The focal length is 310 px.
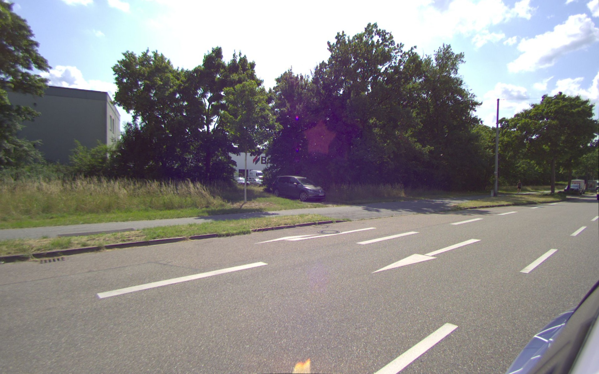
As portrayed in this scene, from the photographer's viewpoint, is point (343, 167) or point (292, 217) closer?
point (292, 217)

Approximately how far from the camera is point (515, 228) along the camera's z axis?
412 inches

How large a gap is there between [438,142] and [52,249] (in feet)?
124

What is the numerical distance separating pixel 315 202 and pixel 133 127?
55.6 feet

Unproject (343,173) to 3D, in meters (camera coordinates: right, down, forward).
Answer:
(4.09, -0.79, 26.15)

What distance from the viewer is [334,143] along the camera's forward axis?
26.1m

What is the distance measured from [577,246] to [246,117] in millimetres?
13521

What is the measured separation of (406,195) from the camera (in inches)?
1060

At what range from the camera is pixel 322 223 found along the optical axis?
11.9 metres

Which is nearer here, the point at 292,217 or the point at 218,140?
the point at 292,217

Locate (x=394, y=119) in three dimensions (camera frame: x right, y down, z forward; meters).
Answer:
(11.21, -6.94, 34.95)

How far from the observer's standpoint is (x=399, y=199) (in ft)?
75.6

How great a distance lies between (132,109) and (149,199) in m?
18.8

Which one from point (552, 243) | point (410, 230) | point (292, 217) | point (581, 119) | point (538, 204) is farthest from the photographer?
point (581, 119)

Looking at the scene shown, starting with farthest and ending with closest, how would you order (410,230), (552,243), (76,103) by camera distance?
(76,103), (410,230), (552,243)

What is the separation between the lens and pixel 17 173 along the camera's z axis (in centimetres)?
1857

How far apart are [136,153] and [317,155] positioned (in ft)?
49.7

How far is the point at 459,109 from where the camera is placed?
3529cm

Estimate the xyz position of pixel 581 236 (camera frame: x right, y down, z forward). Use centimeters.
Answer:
(812, 146, 880)

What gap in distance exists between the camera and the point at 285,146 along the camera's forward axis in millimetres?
28872

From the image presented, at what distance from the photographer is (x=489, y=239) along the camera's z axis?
8.59 m

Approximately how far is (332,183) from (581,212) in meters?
15.4

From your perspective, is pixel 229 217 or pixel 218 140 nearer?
pixel 229 217
